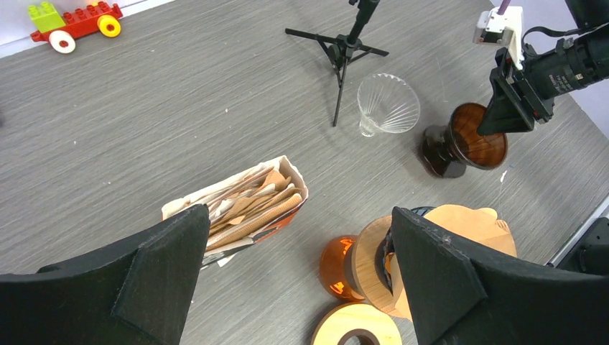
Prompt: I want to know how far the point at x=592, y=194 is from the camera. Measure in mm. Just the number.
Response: 579

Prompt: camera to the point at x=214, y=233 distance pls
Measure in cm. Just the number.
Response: 29.3

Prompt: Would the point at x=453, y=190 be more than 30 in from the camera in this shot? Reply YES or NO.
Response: NO

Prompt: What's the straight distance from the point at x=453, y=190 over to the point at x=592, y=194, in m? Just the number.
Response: 0.302

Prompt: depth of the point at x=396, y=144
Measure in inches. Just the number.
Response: 20.3

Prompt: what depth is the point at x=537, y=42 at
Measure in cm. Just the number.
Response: 65.9

